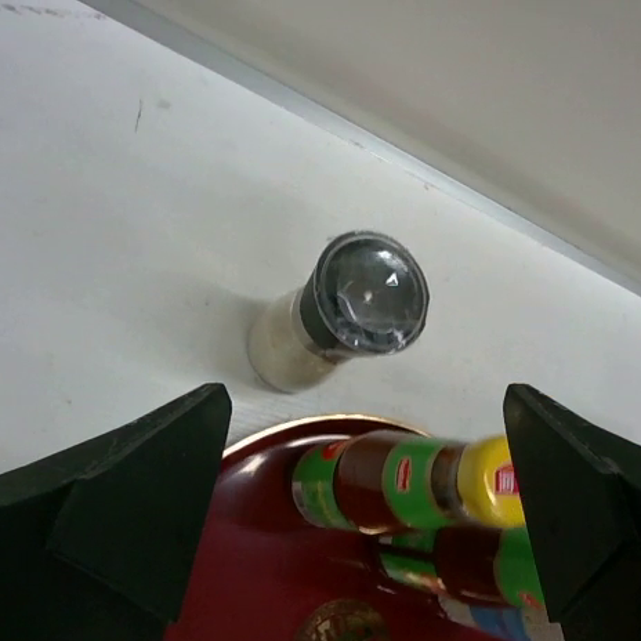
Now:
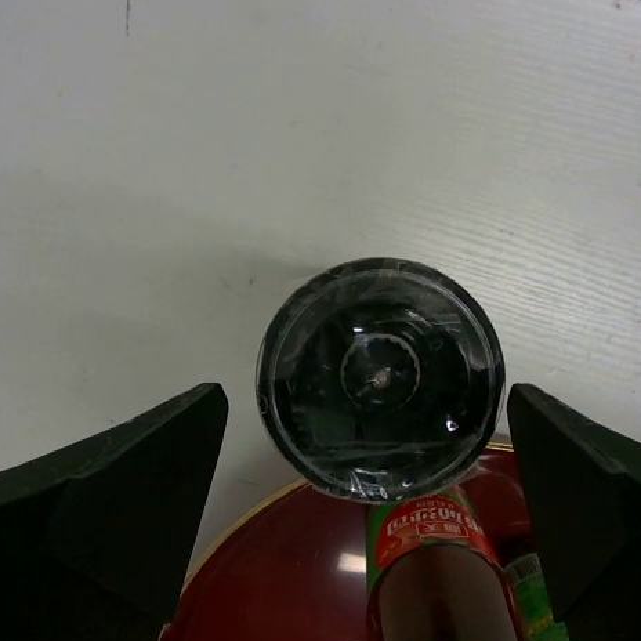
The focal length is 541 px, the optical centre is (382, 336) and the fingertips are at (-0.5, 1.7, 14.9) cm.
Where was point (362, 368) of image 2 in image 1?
[356, 291]
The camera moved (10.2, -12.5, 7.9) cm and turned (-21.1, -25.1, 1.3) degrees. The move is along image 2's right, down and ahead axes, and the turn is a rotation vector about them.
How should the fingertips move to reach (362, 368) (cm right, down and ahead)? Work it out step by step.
In image 1: (356, 291)
Lens distortion: small
Corrected for the turn = (356, 291) rotated by (21.1, 25.1, -1.3) degrees = (615, 54)
Parallax in y = 54 - 368 = -314 px
Pixels from centre = 54 - 336 = -282 px
Depth = (focal length * move down - pixels from centre * move ahead) / parallax = (541 * (-12.5) - (-282) * 7.9) / (-314) = (-6762.5 - (-2227.8)) / (-314) = -4534.7 / (-314) = 14.4 cm
Right of the camera = (x - centre x) * depth / focal length = (362 - 382) * 14.4 / 541 = -0.5 cm
Down from the camera = (y - centre y) * depth / focal length = (368 - 336) * 14.4 / 541 = 0.9 cm
From the fingertips = (right, down, depth) - fingertips = (-0.5, 0.9, 14.4) - (-0.5, 1.7, 14.9) = (0.0, -0.8, -0.5) cm
Between the fingers? yes
